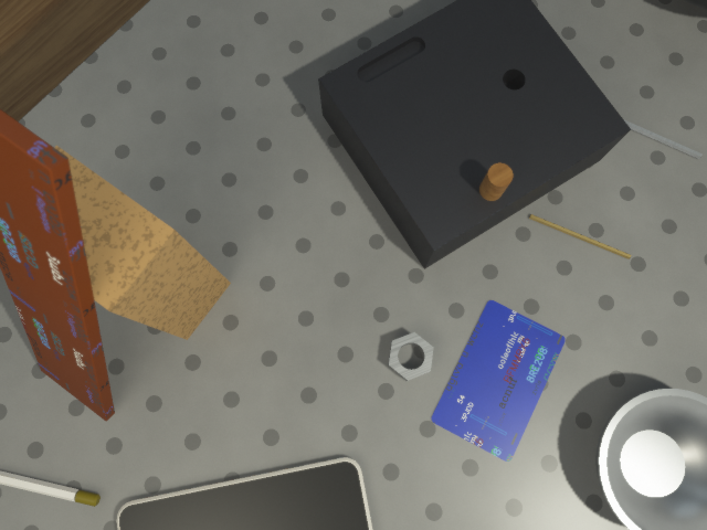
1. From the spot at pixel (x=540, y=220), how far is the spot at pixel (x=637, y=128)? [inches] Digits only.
3.7
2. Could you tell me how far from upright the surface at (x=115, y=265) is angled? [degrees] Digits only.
90
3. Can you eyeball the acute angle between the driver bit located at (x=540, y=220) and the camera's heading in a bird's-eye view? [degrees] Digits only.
65
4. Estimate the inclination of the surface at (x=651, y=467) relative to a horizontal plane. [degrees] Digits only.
0
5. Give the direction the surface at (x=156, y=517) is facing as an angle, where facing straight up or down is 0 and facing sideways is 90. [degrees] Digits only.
0
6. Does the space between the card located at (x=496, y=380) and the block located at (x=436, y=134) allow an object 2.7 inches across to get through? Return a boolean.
False
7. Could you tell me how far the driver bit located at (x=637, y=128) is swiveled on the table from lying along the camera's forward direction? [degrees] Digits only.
62
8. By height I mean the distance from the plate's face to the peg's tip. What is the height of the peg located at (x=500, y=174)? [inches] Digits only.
1.0
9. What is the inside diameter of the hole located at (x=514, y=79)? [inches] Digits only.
0.5
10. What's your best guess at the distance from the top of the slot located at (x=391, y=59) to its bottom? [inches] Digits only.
0.2
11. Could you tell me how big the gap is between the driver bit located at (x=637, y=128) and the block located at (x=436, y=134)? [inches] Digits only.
0.7
